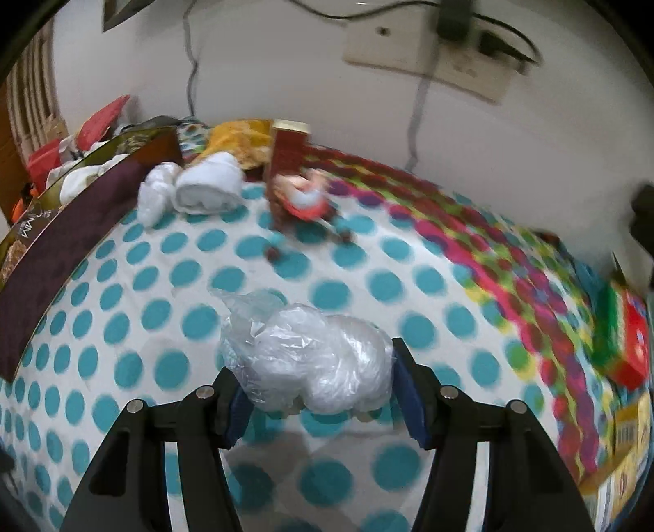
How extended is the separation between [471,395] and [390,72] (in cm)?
29.1

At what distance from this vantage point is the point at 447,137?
22.3cm

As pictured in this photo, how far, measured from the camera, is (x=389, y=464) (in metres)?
0.088

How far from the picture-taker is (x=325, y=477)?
8.3 cm

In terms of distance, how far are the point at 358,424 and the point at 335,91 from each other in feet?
1.041

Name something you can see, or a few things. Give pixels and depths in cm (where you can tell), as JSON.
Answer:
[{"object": "polka-dot cloth", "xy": [122, 312], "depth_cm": 13.0}, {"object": "crumpled clear plastic bag", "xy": [311, 361]}]

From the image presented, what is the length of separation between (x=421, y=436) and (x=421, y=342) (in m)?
0.074

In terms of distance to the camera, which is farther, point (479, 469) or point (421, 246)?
point (421, 246)

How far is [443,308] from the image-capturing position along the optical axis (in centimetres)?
15.0

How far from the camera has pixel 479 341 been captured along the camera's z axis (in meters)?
0.133

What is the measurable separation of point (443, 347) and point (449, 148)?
21.2 centimetres

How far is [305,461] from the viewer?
0.088 m

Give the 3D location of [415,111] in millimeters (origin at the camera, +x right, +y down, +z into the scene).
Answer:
(94, -167, 223)

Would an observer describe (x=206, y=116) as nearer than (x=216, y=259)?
No

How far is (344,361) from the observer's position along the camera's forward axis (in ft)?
0.277

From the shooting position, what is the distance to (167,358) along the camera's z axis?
11.5 centimetres

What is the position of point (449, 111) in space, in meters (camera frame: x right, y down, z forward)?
(0.125, -0.161, 0.202)

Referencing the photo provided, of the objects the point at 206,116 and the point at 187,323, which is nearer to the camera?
the point at 187,323
